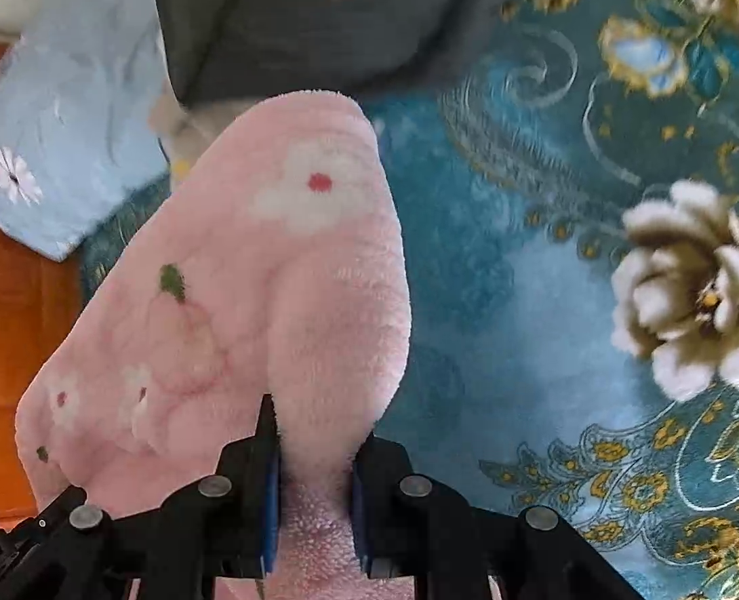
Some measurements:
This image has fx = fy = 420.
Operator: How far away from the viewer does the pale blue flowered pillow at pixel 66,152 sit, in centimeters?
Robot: 64.2
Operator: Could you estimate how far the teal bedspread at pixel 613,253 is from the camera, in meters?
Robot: 0.275
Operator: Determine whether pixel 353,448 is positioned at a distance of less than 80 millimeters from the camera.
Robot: No
